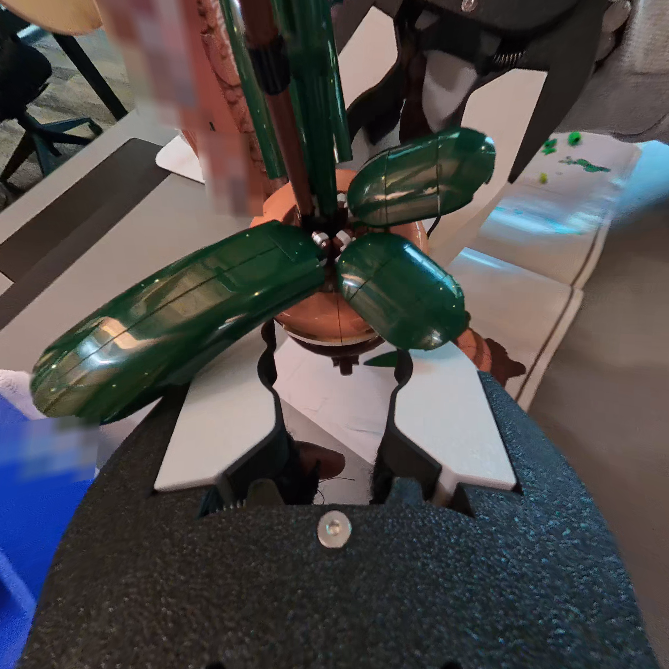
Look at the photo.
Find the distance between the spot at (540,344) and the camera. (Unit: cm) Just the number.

20

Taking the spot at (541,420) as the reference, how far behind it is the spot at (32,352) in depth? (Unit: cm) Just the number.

9

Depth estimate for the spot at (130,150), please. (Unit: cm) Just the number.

41

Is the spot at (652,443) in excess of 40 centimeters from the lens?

No.

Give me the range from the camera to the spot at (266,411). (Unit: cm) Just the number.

8

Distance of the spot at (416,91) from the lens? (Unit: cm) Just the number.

15

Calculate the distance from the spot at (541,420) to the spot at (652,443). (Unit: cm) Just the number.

6

